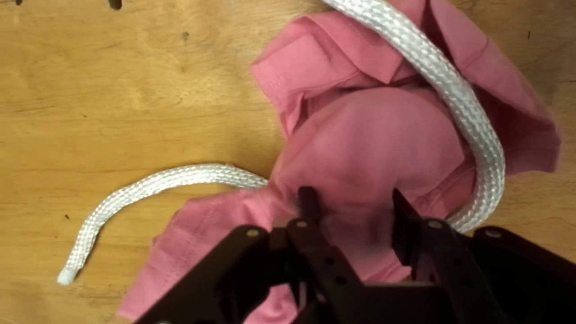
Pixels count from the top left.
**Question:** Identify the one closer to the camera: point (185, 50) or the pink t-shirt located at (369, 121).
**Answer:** The pink t-shirt located at (369, 121) is closer to the camera.

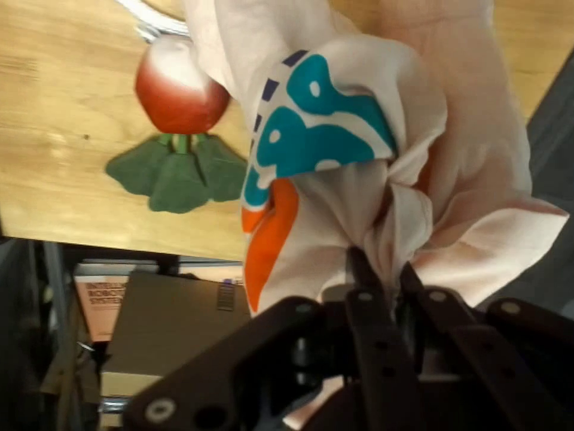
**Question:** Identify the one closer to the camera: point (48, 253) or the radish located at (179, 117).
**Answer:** The radish located at (179, 117) is closer to the camera.

